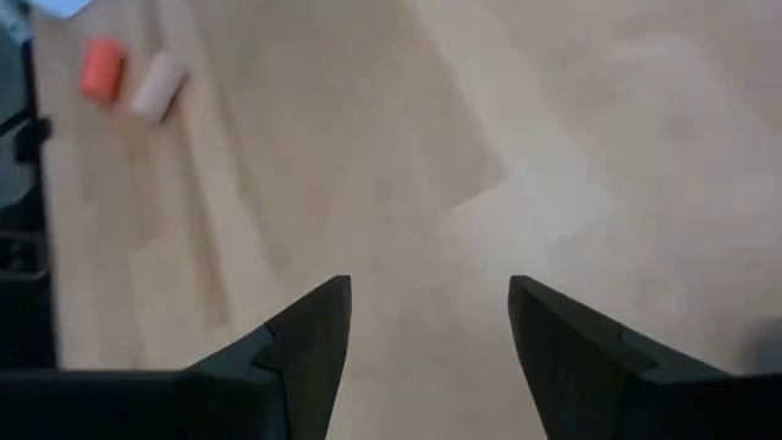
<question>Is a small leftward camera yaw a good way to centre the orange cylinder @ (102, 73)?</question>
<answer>yes</answer>
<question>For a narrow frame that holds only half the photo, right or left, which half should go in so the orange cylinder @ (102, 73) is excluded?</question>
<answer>right</answer>
